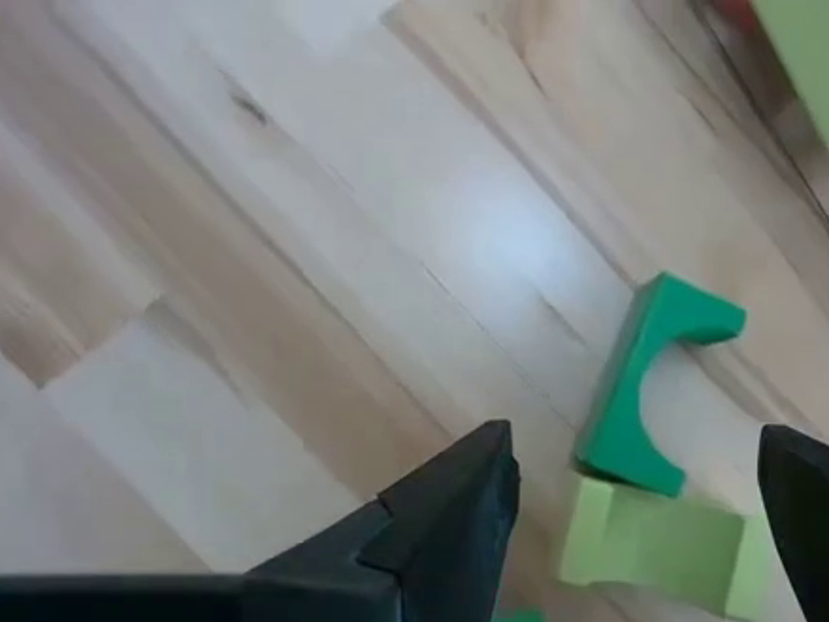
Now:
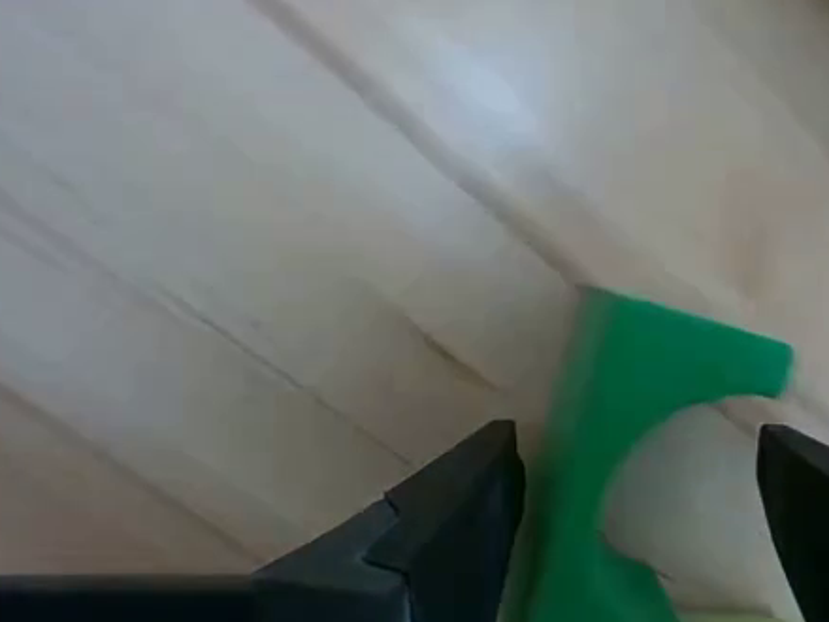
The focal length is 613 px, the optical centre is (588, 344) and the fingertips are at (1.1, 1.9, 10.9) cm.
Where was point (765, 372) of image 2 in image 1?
[729, 315]
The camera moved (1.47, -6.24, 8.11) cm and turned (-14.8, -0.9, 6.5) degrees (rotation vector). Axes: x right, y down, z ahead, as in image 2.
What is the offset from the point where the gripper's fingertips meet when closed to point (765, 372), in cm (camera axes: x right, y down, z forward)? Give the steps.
In image 1: (729, 315)
Lens distortion: small
Without the rotation = (729, 315) rotated by (14.8, 0.9, -6.5) degrees = (733, 133)
Parallax in y = 133 - 372 = -239 px
Pixels from centre = 133 - 344 = -211 px
Depth = (focal length × move down - pixels from centre × move ahead) / parallax = (613 × (-6.24) - (-211) × 8.11) / (-239) = (-3825.12 - (-1711.21)) / (-239) = -2113.91 / (-239) = 8.8 cm
Right of the camera = (x - centre x) × depth / focal length = (765 - 588) × 8.8 / 613 = 2.5 cm
Down from the camera = (y - centre y) × depth / focal length = (372 - 344) × 8.8 / 613 = 0.4 cm
From the fingertips = (right, down, depth) - fingertips = (2.5, 0.4, 8.8) - (1.1, 1.9, 10.9) = (1.4, -1.5, -2.1) cm
Between the fingers? no
